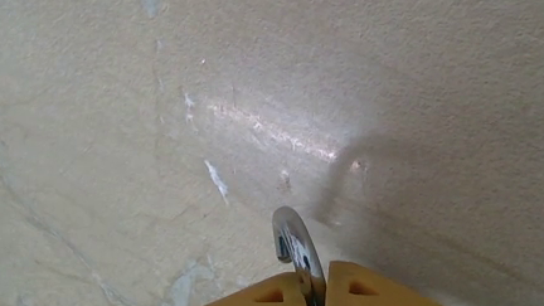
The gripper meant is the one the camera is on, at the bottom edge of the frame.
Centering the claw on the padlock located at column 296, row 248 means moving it 6 millimeters to the left and 10 millimeters up.
